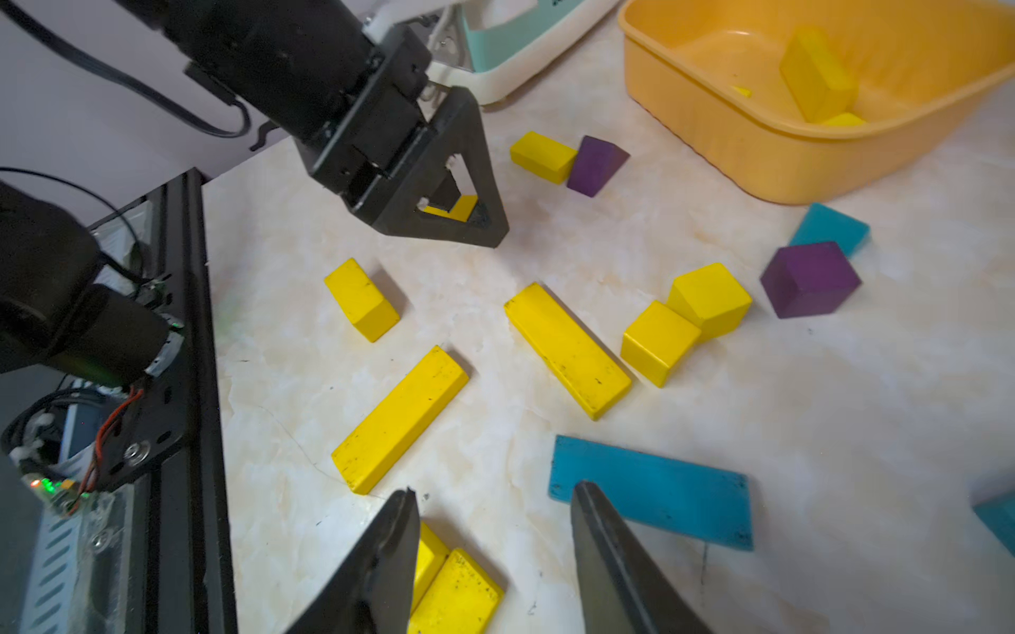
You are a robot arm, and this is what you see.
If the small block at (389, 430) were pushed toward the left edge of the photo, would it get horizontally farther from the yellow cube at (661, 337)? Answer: Yes
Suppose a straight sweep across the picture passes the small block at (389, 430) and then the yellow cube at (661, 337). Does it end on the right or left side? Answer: Right
